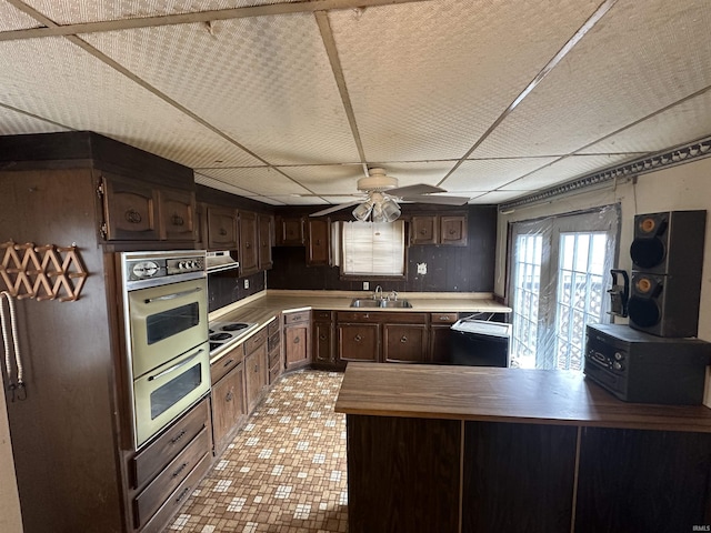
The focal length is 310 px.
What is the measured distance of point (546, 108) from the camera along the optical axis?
1115mm

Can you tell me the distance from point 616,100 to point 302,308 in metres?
3.44

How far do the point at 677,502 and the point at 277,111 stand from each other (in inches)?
96.7

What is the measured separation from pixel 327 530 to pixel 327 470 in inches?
19.1

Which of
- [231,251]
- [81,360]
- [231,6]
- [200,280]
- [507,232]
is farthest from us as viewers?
[507,232]

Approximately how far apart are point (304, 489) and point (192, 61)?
2.49 metres

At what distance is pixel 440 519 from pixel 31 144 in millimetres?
2606

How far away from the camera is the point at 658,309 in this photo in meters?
1.54

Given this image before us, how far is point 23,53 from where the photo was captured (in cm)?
77

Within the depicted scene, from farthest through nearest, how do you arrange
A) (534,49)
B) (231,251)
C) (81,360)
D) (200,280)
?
(231,251) > (200,280) > (81,360) > (534,49)

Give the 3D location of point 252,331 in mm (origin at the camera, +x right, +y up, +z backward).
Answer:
(-992, -628, -2984)

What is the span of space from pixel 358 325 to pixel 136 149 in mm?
2956

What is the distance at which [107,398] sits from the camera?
151 centimetres

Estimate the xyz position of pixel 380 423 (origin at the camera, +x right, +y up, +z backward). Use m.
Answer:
(0.13, -0.80, -1.57)

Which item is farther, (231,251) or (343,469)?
(231,251)

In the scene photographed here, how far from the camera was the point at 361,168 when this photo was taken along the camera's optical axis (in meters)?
2.01

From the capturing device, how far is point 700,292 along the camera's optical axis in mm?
1475

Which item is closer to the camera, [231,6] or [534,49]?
[231,6]

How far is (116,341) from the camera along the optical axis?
1.49 m

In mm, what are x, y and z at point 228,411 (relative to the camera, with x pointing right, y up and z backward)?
(-1053, -1200, -2559)

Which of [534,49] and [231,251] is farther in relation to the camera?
[231,251]

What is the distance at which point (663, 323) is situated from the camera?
1518mm

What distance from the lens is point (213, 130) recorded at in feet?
4.38
